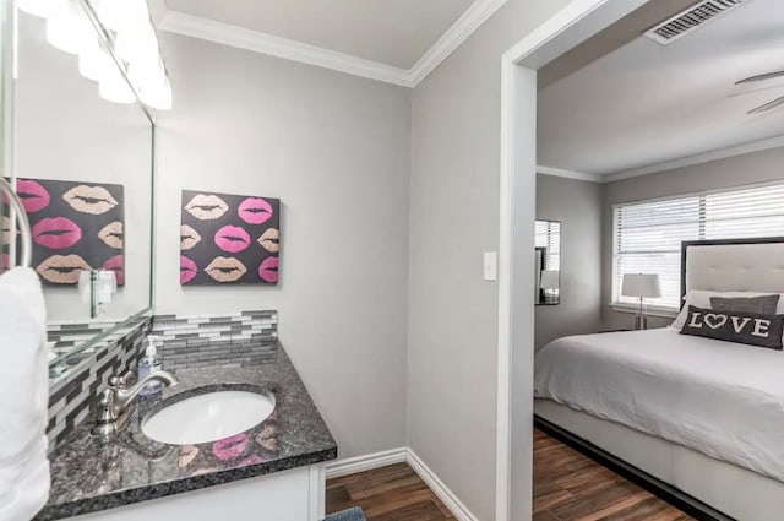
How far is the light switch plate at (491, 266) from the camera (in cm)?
164.6
